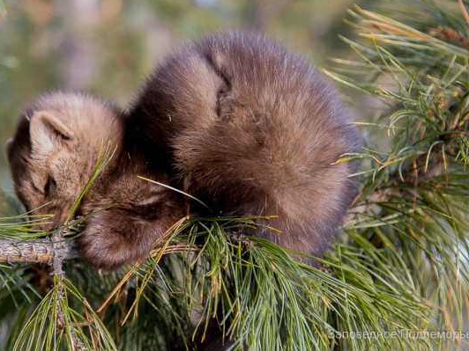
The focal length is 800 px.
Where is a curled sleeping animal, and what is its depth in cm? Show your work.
Pixel: (197, 148)
Edges: (11, 169), (355, 135)
Apparent size = sqrt((355 - 11)^2 + (169 - 135)^2) = 346 px
True size: about 25.0 cm
Distance from the camera = focal length * true size / apparent size = 800 * 25.0 / 346 = 57.8 cm
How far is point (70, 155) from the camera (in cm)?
62.4
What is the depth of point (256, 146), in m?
0.567
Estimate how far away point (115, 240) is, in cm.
54.8
